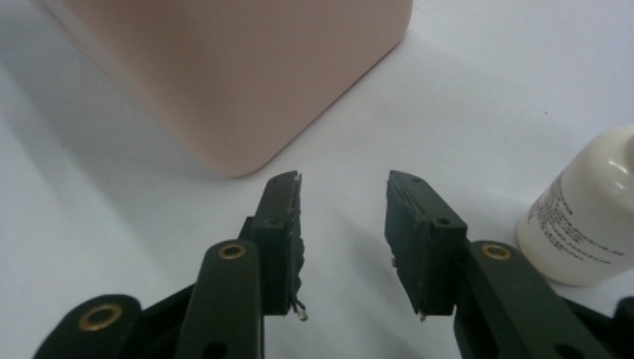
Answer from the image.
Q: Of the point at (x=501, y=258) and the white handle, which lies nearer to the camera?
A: white handle not visible
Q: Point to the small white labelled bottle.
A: (x=579, y=225)
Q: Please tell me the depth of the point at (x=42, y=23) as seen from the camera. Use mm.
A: 275 mm
